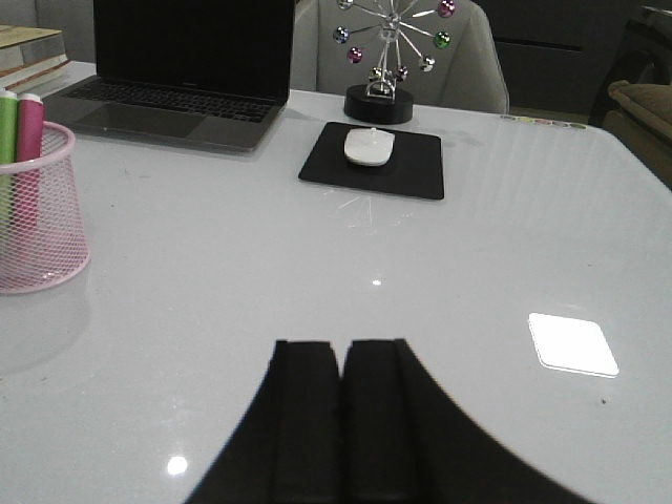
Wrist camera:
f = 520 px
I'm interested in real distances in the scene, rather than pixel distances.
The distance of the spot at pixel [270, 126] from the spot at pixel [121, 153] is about 19.5 cm.
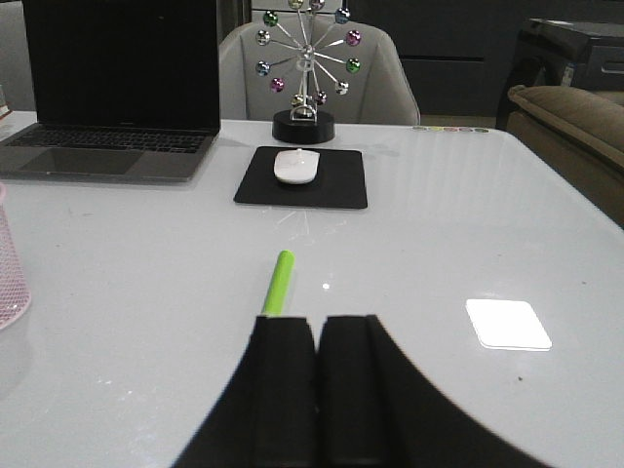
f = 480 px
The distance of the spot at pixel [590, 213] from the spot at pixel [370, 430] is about 61.0 cm.
